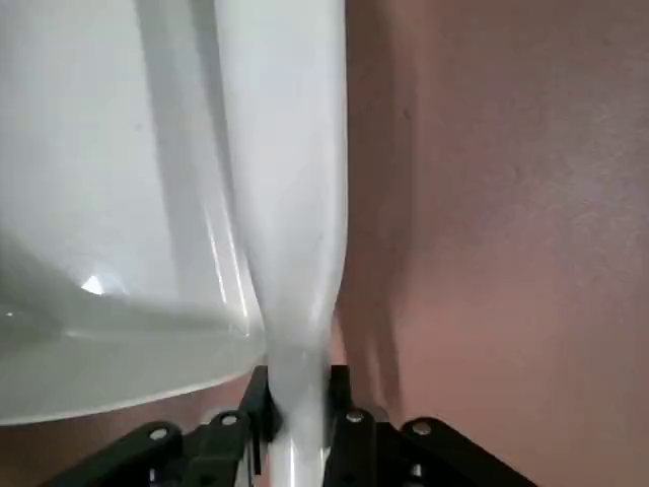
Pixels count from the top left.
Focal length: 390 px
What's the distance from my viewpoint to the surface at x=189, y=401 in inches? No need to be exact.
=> 8 inches
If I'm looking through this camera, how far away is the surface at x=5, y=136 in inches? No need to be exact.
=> 8 inches
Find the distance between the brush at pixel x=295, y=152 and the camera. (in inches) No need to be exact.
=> 5 inches
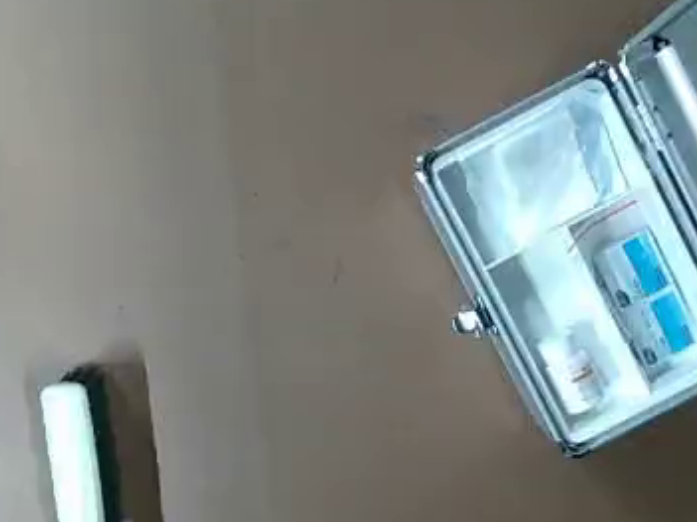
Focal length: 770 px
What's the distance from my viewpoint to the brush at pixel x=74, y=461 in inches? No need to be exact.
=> 25 inches
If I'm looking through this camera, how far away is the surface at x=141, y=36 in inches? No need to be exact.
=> 27 inches
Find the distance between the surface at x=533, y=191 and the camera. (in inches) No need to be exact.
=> 22 inches
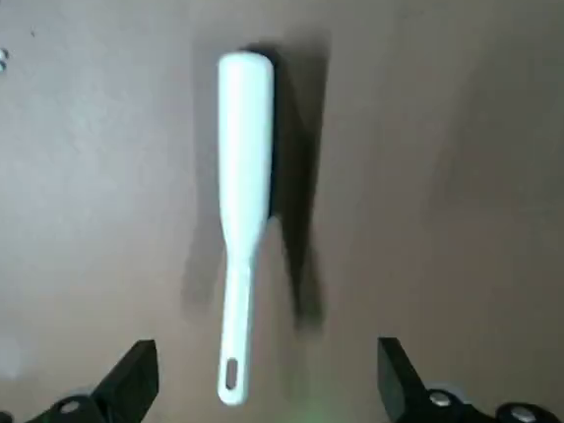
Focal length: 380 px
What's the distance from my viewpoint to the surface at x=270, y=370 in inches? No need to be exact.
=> 17 inches
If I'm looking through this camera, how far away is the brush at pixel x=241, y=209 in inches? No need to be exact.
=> 12 inches
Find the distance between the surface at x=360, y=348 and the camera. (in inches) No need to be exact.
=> 16 inches
